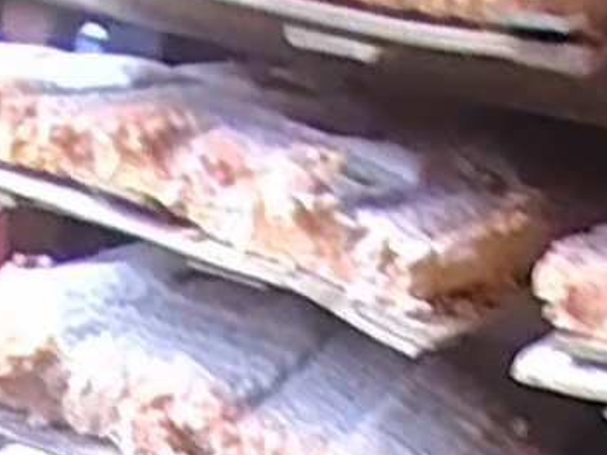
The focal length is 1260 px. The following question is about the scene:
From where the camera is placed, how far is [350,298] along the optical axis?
1.118 feet

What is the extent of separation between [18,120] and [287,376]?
0.418 ft

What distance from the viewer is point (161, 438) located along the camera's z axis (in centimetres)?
40.6

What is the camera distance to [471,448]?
424 millimetres

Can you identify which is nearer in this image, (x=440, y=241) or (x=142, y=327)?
(x=440, y=241)

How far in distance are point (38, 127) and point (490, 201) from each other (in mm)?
141

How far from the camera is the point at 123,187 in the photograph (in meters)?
0.379

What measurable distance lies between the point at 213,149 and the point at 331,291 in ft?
0.184

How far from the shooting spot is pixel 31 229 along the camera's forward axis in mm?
525

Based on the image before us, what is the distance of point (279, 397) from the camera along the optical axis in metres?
0.426

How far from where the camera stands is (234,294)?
49.2 cm

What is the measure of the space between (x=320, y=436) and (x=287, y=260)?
0.253ft

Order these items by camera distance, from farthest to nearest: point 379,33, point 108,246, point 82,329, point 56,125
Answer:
point 108,246, point 82,329, point 56,125, point 379,33

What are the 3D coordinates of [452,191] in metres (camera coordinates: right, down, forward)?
(0.047, -0.011, 0.393)

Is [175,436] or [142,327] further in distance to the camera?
[142,327]

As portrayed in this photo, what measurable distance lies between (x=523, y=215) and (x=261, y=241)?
0.268 ft

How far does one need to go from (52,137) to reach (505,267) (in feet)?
0.470

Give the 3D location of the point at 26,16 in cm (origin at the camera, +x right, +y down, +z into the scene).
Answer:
(-10.7, -8.2, 50.1)

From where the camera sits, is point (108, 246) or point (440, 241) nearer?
point (440, 241)

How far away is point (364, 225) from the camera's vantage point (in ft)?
1.137

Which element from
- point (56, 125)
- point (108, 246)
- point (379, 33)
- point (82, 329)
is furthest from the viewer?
point (108, 246)

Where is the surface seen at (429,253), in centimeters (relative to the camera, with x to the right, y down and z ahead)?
(3.4, 0.7, 34.1)

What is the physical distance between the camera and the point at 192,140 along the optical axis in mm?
370
